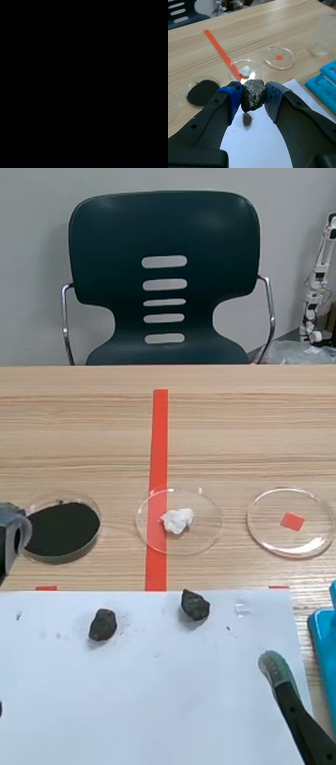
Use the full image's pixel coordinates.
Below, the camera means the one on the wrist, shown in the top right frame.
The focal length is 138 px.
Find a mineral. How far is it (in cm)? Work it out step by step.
Position in the image: (253, 91)
Edges: (253, 79), (253, 110)
Apparent size = 110 - 79 = 31 px
Physical size ≈ 3.3 cm
Depth = focal length · physical size / apparent size = 138 · 3.3 / 31 = 14.7 cm
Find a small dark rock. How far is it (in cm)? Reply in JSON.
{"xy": [247, 120], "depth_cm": 28.0}
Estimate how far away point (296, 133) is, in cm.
9.6
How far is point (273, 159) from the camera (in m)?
0.26
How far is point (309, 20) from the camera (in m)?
0.53
